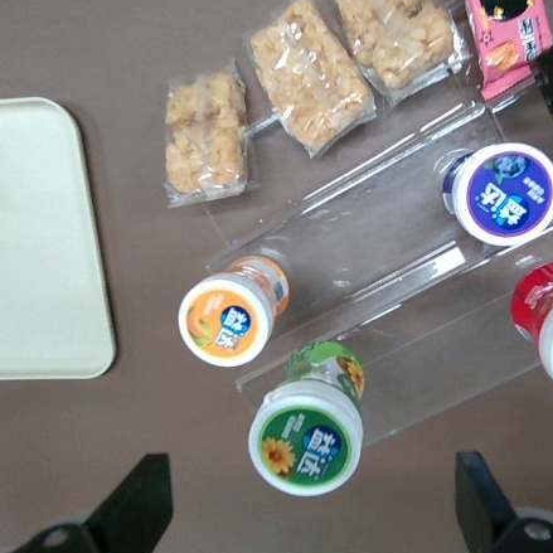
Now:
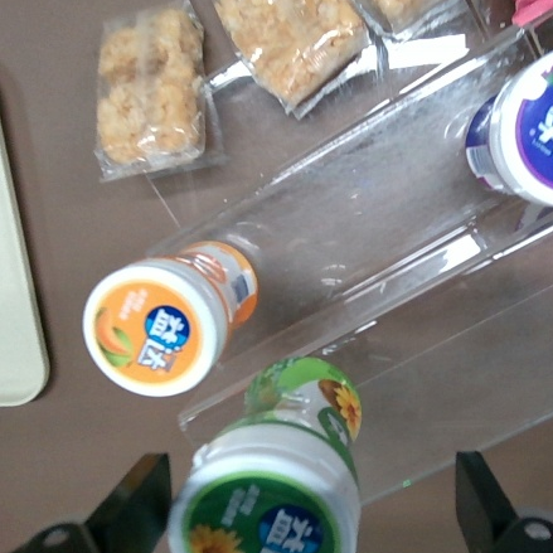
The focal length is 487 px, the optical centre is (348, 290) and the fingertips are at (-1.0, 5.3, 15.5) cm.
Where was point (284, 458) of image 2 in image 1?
[318, 398]
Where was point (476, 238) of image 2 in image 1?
[449, 258]
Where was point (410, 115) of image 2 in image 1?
[402, 167]
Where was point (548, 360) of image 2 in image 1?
[494, 346]
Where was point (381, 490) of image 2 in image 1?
[376, 436]
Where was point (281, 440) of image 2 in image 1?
[316, 389]
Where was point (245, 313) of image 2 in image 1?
[281, 309]
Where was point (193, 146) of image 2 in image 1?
[239, 182]
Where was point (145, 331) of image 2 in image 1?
[220, 323]
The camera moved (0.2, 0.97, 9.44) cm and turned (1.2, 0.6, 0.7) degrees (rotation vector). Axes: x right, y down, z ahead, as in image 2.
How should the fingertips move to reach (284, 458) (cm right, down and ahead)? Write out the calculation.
Match in image 1: (318, 398)
Lens distortion: small
With the camera's turn undone = (318, 398) rotated by (-1.2, -0.6, -0.7) degrees = (314, 409)
Disparity in y = 409 − 458 = -49 px
Pixels from centre = 409 − 290 = 119 px
Depth = (focal length × move down − pixels from centre × move ahead) / disparity = (487 × 0.97 − 119 × 9.44) / (-49) = (472.39 − 1123.36) / (-49) = -650.97 / (-49) = 13.3 cm
Right of the camera = (x − centre x) × depth / focal length = (284 − 348) × 13.3 / 487 = -1.7 cm
Down from the camera = (y − centre y) × depth / focal length = (458 − 290) × 13.3 / 487 = 4.6 cm
Offset = (right, down, depth) − fingertips = (-1.7, 4.6, 13.3) − (-1.0, 5.3, 15.5) = (-0.7, -0.7, -2.2) cm
Between the fingers? maybe
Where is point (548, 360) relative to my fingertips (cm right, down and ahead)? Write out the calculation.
Match in image 1: (494, 346)
Lens distortion: small
With the camera's turn undone = (494, 346) rotated by (-1.2, -0.6, -0.7) degrees = (490, 354)
Disparity in x = 490 − 548 = -58 px
Pixels from centre = 490 − 348 = 142 px
Depth = (focal length × move right − pixels from centre × move ahead) / disparity = (487 × 0.2 − 142 × 9.44) / (-58) = (97.4 − 1340.48) / (-58) = -1243.08 / (-58) = 21.4 cm
Right of the camera = (x − centre x) × depth / focal length = (548 − 348) × 21.4 / 487 = 8.8 cm
Down from the camera = (y − centre y) × depth / focal length = (360 − 290) × 21.4 / 487 = 3.1 cm
Offset = (right, down, depth) − fingertips = (8.8, 3.1, 21.4) − (-1.0, 5.3, 15.5) = (9.8, -2.2, 5.9) cm
Between the fingers? no
